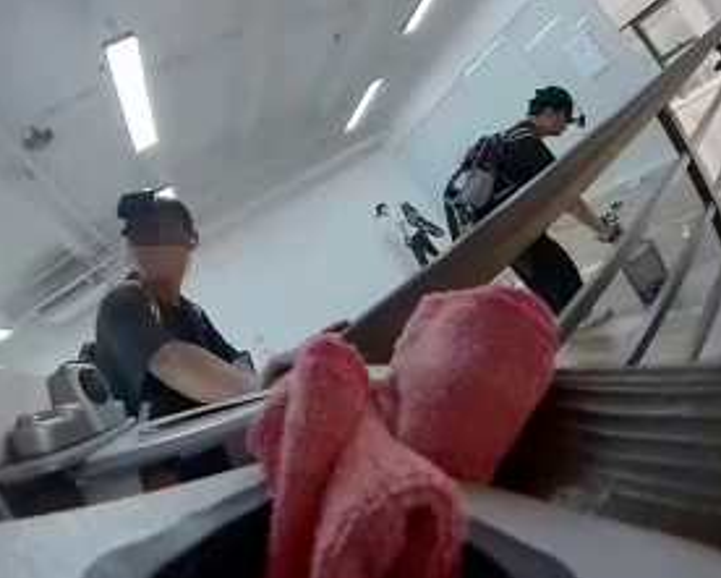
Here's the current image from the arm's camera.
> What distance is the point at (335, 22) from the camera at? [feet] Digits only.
13.7
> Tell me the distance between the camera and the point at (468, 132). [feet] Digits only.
17.2
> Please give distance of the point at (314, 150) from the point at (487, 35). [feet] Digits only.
9.8
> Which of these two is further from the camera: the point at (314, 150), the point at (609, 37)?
point at (314, 150)
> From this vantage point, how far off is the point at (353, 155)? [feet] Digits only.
19.4
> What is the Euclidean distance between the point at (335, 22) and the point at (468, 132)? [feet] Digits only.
7.7
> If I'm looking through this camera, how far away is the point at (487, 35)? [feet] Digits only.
14.0
